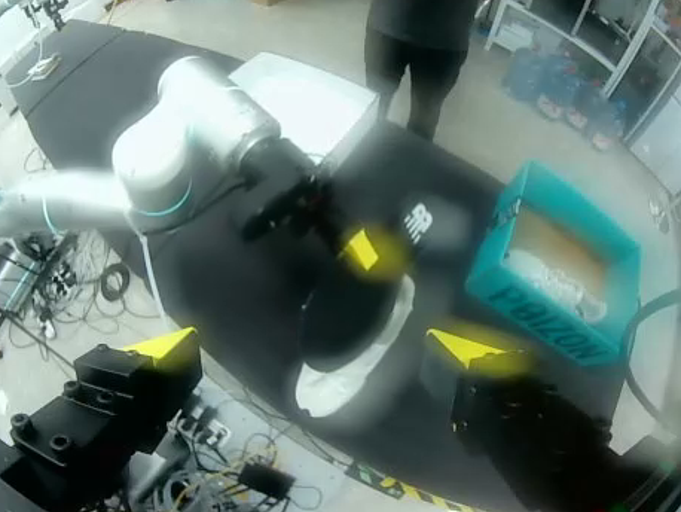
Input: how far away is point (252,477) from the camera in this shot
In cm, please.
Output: 97.8 centimeters.
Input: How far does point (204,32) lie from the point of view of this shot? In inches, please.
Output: 86.0 inches.
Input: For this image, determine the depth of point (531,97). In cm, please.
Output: 185.9 centimeters.
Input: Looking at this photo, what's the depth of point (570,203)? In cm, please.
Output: 58.6 centimeters.
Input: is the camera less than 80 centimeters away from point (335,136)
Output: Yes.
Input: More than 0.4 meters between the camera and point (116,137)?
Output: Yes.
